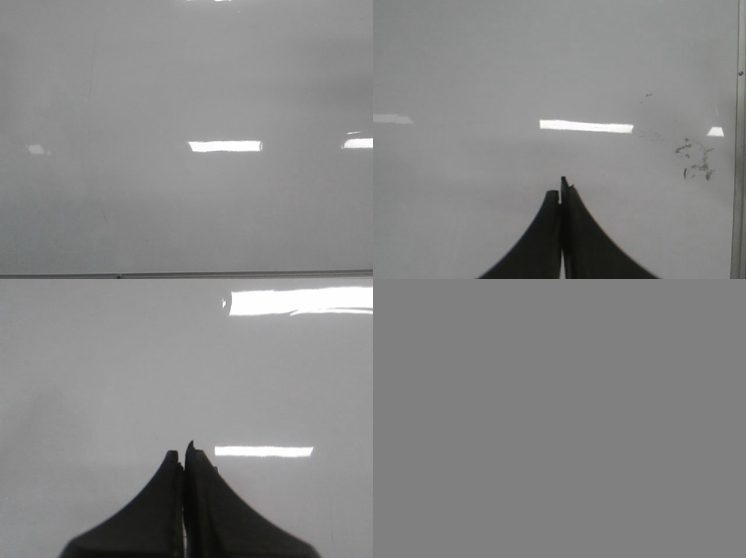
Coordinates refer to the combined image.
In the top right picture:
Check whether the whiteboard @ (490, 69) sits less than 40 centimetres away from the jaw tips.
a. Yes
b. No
a.
